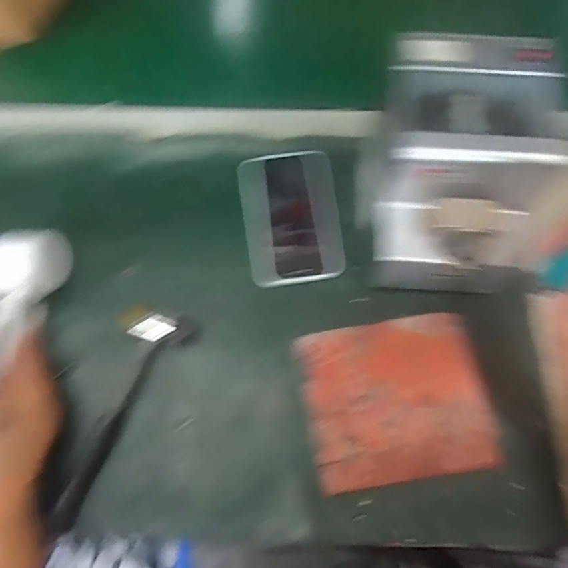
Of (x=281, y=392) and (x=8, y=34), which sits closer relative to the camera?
(x=281, y=392)

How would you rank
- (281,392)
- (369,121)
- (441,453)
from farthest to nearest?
(369,121) > (281,392) > (441,453)

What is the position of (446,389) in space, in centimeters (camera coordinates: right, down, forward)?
(13.6, 8.8, 37.4)

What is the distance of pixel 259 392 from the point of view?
0.428 meters

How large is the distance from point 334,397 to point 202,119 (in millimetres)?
338

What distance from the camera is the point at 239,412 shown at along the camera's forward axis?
16.55 inches

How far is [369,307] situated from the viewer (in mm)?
447

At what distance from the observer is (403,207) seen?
0.380 metres

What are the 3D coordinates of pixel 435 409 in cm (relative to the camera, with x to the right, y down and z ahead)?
(12.5, 10.4, 37.0)

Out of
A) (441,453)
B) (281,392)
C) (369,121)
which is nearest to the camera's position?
(441,453)

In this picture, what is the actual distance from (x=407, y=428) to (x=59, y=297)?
1.137 feet

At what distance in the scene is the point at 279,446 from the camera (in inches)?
16.14

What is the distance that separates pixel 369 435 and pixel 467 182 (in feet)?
0.724

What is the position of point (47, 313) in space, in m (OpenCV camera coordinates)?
(-0.227, 0.028, 0.429)

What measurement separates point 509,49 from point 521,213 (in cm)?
13.2

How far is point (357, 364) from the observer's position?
1.239ft

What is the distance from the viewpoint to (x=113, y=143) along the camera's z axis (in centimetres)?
47.8

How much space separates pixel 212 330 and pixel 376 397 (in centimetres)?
17.0

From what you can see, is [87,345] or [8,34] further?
[8,34]

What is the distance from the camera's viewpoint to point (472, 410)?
0.368m

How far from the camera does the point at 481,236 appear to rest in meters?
0.364

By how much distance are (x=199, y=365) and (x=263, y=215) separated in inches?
6.49

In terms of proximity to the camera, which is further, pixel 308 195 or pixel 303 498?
pixel 308 195
